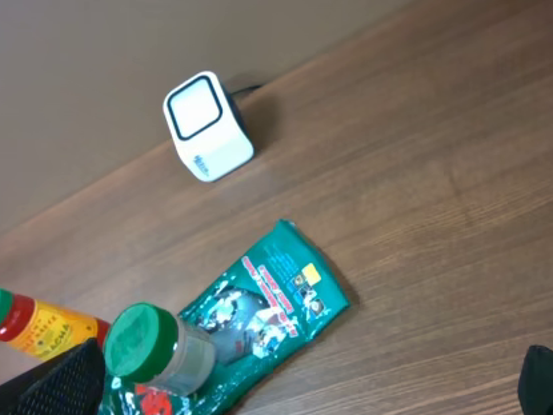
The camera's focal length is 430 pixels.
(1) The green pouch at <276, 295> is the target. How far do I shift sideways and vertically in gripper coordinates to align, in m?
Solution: It's 0.036 meters left and 0.181 meters down in the gripper's frame.
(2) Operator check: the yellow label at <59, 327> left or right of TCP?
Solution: Left, judging by the image.
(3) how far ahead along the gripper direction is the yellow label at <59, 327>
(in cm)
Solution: 26.6 centimeters ahead.
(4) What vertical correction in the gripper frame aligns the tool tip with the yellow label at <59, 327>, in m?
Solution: You'd move 0.215 meters down.
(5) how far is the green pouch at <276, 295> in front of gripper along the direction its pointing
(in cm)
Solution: Roughly 27.5 centimeters.
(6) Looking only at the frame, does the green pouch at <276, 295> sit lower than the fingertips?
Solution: No.
